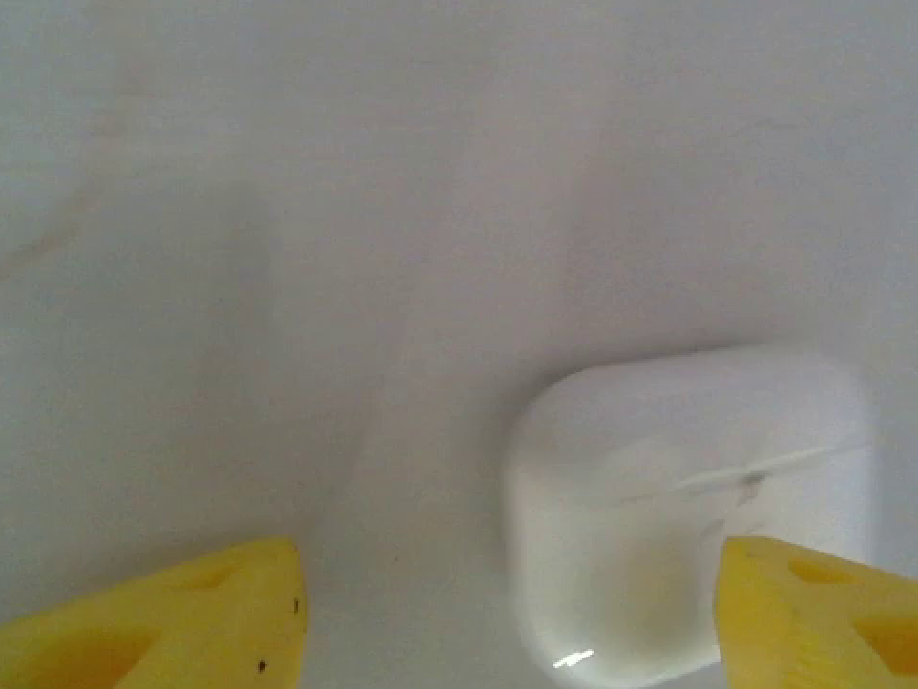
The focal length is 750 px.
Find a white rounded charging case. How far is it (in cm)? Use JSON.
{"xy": [680, 499], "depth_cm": 9.9}
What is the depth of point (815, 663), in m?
0.06
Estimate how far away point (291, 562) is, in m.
0.09
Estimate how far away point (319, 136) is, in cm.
9.5
